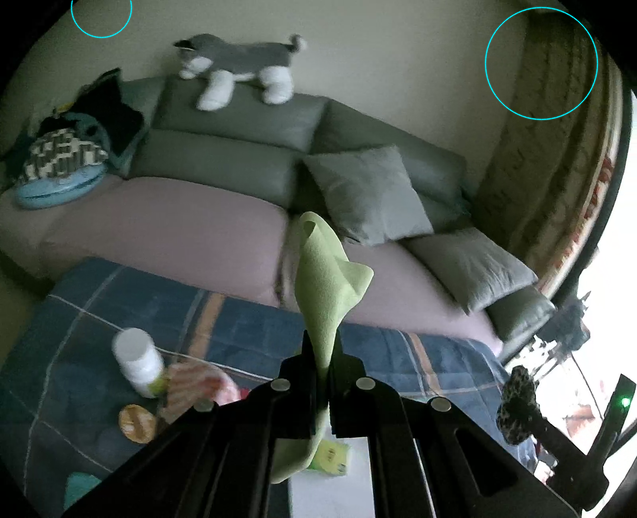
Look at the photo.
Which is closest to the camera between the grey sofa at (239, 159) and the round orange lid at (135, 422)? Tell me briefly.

It looks like the round orange lid is nearer.

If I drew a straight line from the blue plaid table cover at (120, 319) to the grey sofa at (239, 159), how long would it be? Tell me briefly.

~73.3 cm

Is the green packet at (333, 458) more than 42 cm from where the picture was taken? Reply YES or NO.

NO

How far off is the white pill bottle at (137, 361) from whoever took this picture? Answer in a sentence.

The camera is 19.4 cm from the white pill bottle at (137, 361).

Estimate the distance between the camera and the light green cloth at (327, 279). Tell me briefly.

The light green cloth at (327, 279) sits about 10.2 cm away.

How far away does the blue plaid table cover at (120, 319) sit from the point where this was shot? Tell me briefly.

I'd estimate 29.7 cm.

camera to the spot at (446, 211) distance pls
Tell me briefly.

102.3 cm or so.

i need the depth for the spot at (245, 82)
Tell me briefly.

76.6 cm or so.

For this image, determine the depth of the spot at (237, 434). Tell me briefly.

The depth is 5.4 cm.

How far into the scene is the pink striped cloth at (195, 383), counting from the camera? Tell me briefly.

Roughly 24.9 cm from the viewpoint.

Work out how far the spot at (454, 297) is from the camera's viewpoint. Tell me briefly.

About 68.5 cm.

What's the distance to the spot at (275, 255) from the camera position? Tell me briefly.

64.5 cm from the camera.

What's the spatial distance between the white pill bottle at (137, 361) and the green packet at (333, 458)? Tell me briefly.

Close to 25.1 cm.

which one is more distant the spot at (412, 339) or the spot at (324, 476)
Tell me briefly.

The spot at (412, 339) is more distant.

